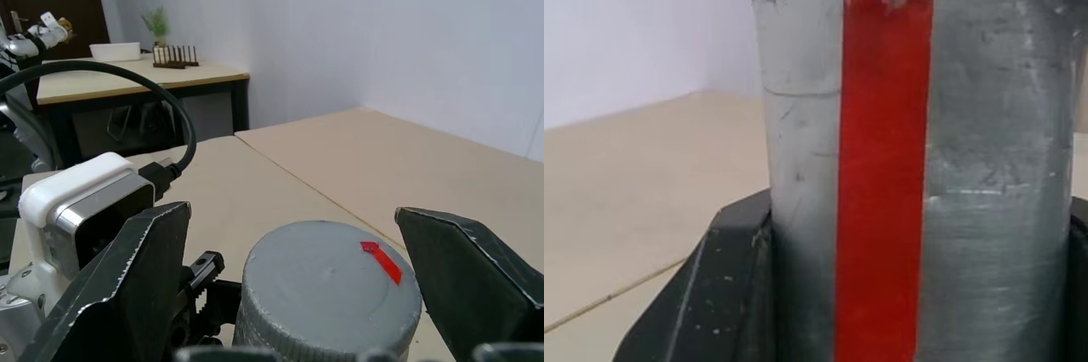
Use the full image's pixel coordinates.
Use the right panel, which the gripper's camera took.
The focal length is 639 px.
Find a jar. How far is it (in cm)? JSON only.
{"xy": [916, 187], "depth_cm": 6.6}
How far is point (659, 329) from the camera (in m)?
0.067
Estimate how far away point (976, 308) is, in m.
0.070
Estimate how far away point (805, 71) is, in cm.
6.9
